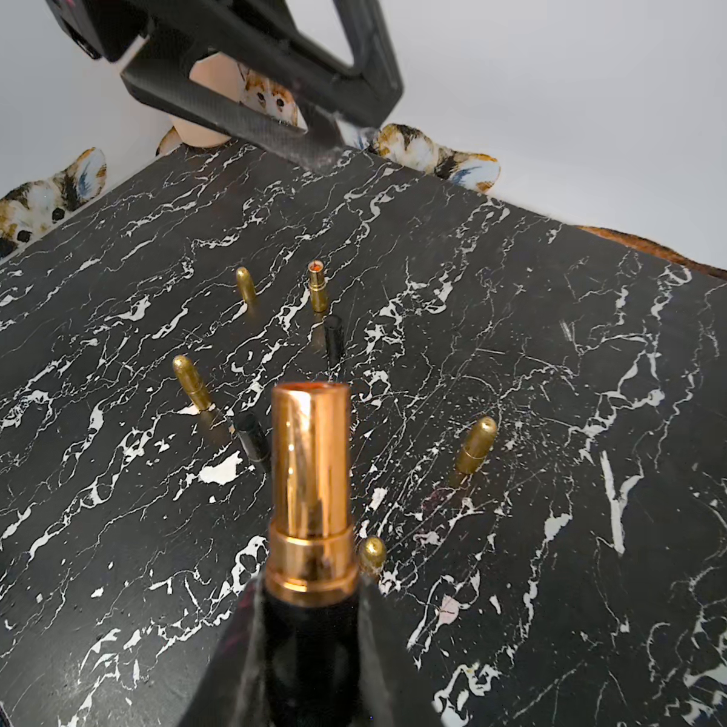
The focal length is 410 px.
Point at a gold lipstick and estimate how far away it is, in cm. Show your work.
Position in the image: (311, 569)
Opposite edges: (273, 494), (349, 494)
Size in the image = 349 − 273 = 76 px
Real size ≈ 1.4 cm
Distance from the camera = focal length × real size / size in the image = 410 × 1.4 / 76 = 7.6 cm
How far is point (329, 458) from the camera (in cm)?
7.2
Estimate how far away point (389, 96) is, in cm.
11.5
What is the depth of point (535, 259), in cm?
48.9
